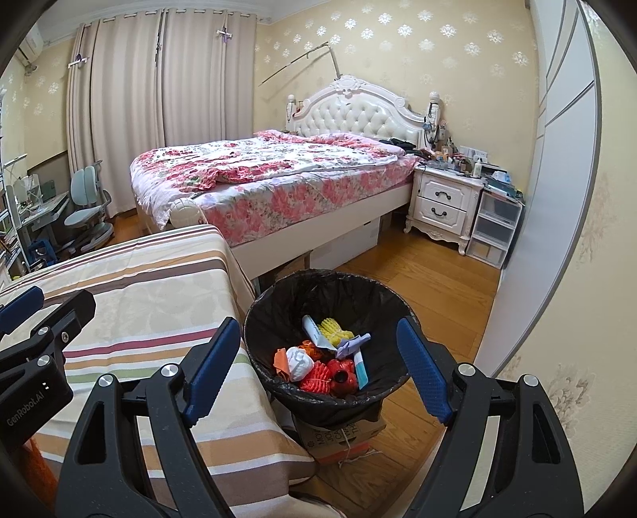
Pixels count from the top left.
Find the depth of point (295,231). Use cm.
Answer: 103.7
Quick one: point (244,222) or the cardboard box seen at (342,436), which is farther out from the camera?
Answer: point (244,222)
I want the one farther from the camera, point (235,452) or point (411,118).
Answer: point (411,118)
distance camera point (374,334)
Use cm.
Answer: 42.2
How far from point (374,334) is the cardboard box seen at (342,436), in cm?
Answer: 24.0
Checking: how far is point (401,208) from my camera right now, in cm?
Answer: 191.0
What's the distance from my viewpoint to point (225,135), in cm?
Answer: 274.4
